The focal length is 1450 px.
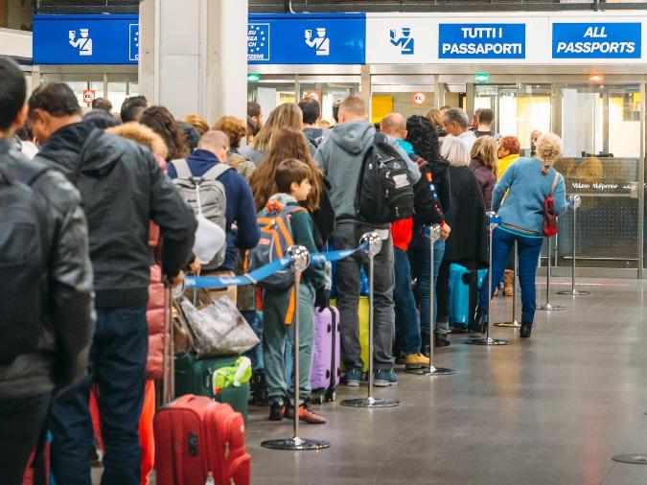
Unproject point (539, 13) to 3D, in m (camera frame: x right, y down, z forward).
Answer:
(2.69, -2.86, 18.20)

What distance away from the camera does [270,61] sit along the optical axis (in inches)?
733

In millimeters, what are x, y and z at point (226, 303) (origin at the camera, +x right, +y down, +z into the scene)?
(-492, 309, 7365)

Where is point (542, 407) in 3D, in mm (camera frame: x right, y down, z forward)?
(1315, 995, 8772)

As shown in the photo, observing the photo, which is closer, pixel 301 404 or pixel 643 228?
pixel 301 404

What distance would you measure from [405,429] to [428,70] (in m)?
11.1

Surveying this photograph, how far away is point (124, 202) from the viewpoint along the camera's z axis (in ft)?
16.9

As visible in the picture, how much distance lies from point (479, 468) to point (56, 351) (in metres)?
3.52

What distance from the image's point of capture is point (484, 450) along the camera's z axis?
24.3 feet

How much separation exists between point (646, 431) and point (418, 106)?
1119 centimetres

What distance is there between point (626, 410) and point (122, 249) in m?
4.47

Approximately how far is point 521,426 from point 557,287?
925 cm

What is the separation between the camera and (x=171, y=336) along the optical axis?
6.35 meters

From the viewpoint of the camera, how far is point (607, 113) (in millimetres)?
18695

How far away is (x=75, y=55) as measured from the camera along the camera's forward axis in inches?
754

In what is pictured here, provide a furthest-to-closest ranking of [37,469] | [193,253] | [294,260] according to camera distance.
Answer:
[294,260] → [193,253] → [37,469]

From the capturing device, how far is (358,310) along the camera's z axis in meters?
9.26

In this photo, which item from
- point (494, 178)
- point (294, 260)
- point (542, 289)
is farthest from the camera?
point (542, 289)

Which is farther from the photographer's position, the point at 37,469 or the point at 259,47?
the point at 259,47

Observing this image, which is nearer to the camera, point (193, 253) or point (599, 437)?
point (193, 253)

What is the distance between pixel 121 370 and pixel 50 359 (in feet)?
4.53

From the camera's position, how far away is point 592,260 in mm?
18769

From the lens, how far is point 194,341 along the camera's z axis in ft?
23.3
